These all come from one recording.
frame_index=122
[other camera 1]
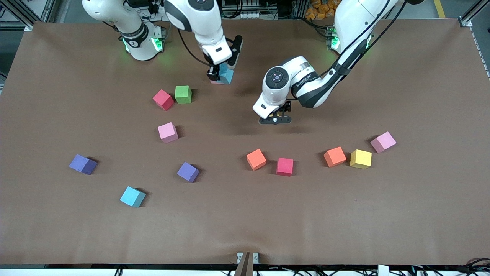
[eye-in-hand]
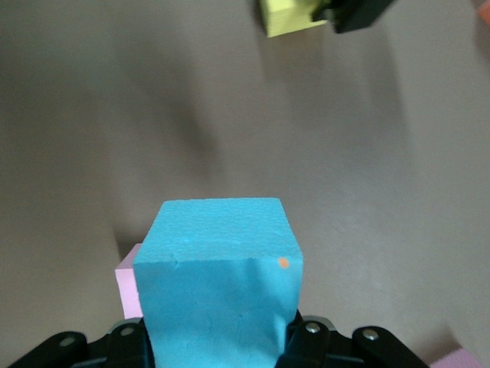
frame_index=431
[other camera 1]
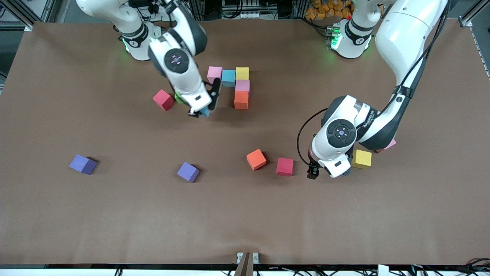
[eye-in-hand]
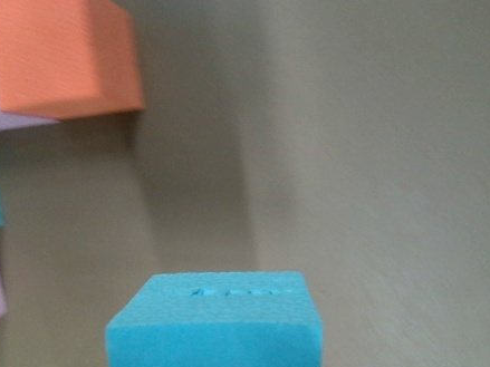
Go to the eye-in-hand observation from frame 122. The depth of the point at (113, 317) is 14 inches.
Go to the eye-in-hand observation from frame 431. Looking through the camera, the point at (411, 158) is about 11 inches away.
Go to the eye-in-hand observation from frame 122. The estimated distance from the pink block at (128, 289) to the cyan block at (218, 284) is 9 inches.
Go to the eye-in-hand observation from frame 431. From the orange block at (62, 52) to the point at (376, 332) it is 10 inches.
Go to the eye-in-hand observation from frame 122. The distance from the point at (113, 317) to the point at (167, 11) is 14 inches.
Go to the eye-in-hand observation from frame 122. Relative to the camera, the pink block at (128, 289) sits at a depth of 11 inches.
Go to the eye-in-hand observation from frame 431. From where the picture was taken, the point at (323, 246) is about 11 inches away.
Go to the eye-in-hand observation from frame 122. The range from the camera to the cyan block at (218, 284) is 4 inches.
